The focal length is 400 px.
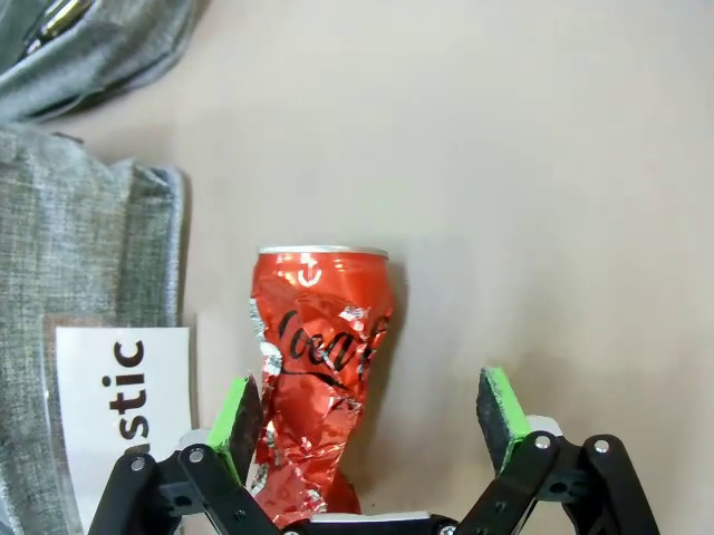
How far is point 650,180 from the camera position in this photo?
0.141m

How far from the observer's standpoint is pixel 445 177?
0.553 feet

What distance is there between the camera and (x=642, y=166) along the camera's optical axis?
5.59 inches

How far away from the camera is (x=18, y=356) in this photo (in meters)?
0.118

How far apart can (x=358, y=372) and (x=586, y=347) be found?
9.5 cm

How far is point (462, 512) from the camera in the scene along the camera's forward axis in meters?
0.155

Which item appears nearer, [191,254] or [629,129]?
[629,129]

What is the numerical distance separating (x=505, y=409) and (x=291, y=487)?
75 mm

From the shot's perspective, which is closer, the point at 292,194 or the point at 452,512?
the point at 452,512

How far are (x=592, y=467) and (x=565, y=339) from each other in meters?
0.077

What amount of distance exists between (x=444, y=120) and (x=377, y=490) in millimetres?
171

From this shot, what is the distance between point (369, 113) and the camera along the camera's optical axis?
0.592 feet

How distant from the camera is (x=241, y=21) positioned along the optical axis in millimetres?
210

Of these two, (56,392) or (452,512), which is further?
(452,512)

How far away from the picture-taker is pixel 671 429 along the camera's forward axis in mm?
130

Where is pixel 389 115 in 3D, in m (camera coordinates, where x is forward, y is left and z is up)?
(0.178, -0.015, 0.074)

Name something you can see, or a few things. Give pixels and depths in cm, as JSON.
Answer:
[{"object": "red can", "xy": [318, 369], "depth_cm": 12.7}]

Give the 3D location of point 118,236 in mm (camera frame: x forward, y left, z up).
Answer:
(168, 113, 18)
